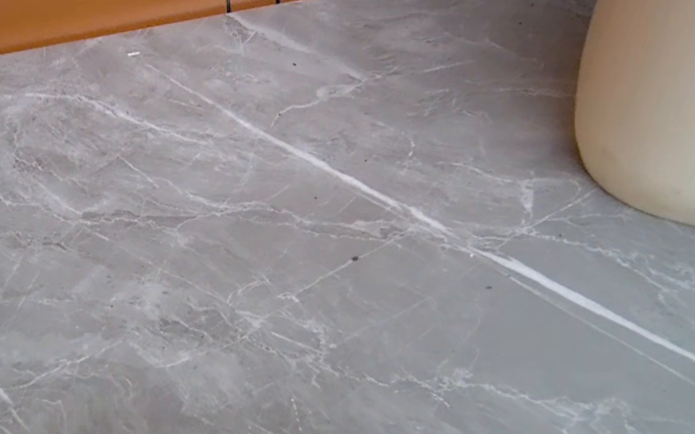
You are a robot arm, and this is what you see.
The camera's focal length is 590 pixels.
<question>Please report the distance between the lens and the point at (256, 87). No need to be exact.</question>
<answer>about 38 centimetres</answer>
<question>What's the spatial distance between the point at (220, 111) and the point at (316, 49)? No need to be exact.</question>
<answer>about 8 centimetres</answer>
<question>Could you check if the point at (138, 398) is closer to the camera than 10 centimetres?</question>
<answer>nope</answer>
